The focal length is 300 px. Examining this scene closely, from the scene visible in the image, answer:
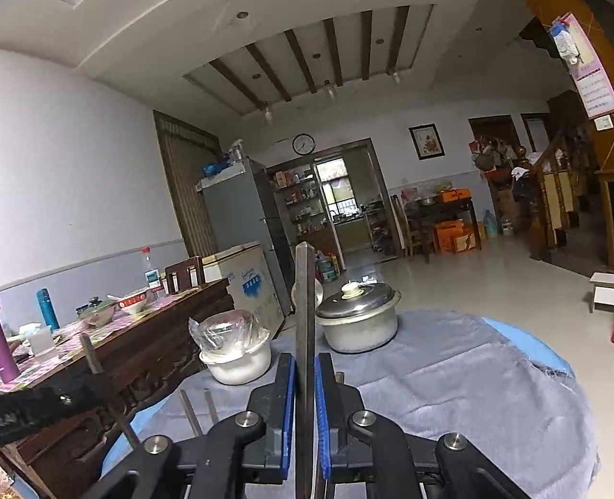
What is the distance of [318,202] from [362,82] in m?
2.14

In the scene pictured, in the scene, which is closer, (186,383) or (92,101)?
(186,383)

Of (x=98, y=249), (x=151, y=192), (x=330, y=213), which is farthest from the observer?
(x=330, y=213)

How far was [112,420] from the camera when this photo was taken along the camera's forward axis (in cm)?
46.1

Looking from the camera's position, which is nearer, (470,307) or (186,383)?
(186,383)

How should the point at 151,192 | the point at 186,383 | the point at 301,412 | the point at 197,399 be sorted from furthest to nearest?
the point at 151,192 → the point at 186,383 → the point at 197,399 → the point at 301,412

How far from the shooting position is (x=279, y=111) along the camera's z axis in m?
4.12

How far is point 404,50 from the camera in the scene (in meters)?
3.02

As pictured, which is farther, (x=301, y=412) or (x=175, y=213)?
(x=175, y=213)

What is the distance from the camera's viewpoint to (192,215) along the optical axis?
2911 mm

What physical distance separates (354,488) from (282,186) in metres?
4.86

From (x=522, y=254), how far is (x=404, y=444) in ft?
12.20

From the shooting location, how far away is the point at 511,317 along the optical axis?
1593 millimetres

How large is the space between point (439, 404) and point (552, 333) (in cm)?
149.7

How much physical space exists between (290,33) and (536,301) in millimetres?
3075

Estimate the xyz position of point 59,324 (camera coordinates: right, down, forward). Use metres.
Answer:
(-1.337, 0.356, 1.138)

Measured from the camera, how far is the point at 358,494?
246mm

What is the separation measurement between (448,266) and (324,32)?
2.99 metres

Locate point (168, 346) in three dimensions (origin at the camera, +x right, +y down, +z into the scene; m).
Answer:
(-0.386, 0.263, 0.723)

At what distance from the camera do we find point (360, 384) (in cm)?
49.3

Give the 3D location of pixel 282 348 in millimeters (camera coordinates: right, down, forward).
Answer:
(-65, 269, 770)

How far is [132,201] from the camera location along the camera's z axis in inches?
80.16

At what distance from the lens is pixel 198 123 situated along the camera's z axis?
3487 millimetres
